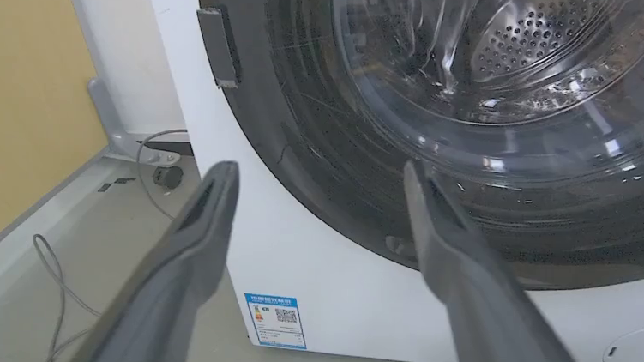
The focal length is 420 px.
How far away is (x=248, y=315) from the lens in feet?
1.830

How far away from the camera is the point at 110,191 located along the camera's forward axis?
1013 mm

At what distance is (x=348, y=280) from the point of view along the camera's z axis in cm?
47.7

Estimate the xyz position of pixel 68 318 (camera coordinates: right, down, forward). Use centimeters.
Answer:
(-42.7, 23.1, 71.9)

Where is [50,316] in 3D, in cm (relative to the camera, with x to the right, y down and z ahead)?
(-46.3, 23.0, 72.7)

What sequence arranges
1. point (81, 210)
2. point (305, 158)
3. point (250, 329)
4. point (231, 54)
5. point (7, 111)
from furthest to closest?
point (81, 210) → point (7, 111) → point (250, 329) → point (305, 158) → point (231, 54)

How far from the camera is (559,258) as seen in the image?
35.4cm

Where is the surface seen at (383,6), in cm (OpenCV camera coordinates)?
(4.9, -14.0, 32.5)

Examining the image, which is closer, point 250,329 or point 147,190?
point 250,329

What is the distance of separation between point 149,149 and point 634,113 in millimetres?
979

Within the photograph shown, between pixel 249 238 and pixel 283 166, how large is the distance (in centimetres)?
13.8

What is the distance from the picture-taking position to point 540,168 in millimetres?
367

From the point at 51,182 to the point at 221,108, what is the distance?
71.1 cm

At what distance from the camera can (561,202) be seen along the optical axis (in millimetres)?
347

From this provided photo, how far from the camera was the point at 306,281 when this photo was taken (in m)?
0.493

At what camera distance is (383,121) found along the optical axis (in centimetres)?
37.1

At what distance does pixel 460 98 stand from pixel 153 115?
86.9 cm

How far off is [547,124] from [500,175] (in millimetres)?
61

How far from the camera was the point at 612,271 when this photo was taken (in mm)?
347

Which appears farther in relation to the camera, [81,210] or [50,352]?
[81,210]

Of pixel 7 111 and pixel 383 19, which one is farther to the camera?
pixel 7 111

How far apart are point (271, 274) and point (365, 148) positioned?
215 millimetres

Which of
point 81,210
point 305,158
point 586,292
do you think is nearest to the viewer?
point 305,158
